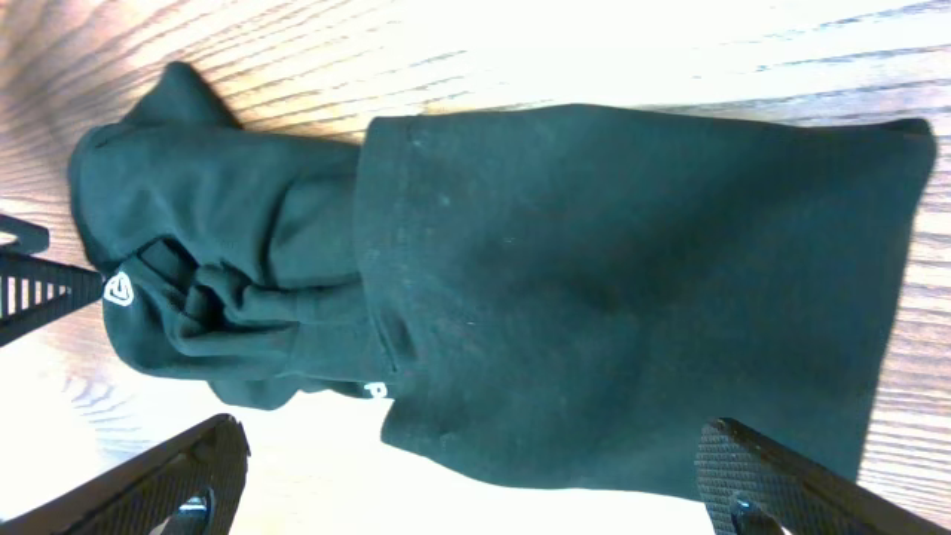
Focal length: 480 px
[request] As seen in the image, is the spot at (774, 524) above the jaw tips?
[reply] no
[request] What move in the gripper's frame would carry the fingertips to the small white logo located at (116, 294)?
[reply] left: 18.9 cm, down: 4.8 cm and forward: 15.0 cm
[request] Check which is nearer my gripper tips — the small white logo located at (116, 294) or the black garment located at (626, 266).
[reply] the black garment
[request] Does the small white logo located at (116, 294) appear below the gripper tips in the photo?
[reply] no
